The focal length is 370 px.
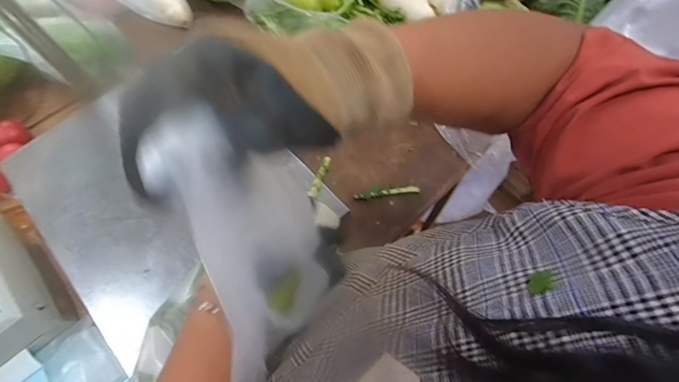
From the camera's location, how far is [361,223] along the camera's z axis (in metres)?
0.732

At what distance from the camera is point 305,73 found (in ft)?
0.602

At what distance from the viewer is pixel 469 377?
194mm

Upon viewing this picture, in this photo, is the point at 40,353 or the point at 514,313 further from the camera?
the point at 40,353

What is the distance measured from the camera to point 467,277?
243 millimetres

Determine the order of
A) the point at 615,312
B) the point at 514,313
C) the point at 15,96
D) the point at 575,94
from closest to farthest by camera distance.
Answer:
the point at 615,312
the point at 514,313
the point at 575,94
the point at 15,96

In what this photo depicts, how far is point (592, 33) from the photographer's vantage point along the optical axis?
288 millimetres

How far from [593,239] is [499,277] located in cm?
5.5

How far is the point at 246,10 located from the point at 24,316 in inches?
25.46

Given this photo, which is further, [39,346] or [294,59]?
[39,346]

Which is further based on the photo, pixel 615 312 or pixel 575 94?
pixel 575 94

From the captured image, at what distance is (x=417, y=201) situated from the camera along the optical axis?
0.746 m

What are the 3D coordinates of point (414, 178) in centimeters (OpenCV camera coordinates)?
(15.3, -2.6, 75.7)

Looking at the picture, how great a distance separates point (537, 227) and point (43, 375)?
711 mm

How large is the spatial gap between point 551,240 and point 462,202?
3.500 ft

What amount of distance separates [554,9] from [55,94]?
45.09 inches

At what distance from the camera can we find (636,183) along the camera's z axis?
0.707ft

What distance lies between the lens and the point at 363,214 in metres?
0.733

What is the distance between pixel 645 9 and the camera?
0.662 m

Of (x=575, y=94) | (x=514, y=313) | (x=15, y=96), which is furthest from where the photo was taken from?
(x=15, y=96)

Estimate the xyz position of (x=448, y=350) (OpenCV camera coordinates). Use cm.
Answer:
(6.1, 9.0, 21.0)

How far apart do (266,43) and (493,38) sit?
0.173 m

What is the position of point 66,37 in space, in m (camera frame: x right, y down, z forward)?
(-0.582, -0.327, 0.790)
